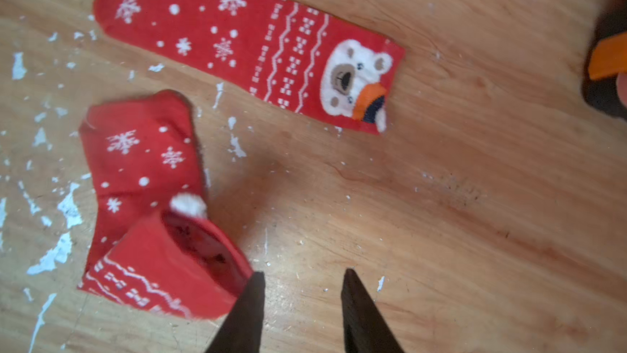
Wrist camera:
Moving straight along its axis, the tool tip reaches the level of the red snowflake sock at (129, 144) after 10.7 centimeters.
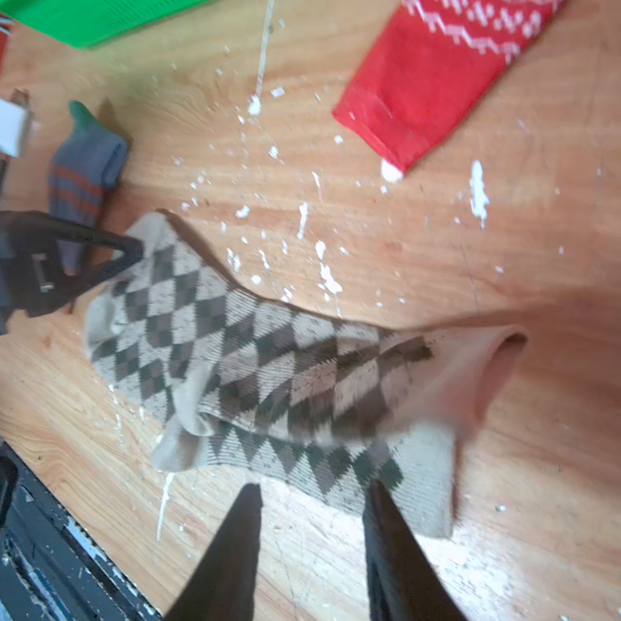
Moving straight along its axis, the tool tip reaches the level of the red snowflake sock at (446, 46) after 16.1 centimeters.
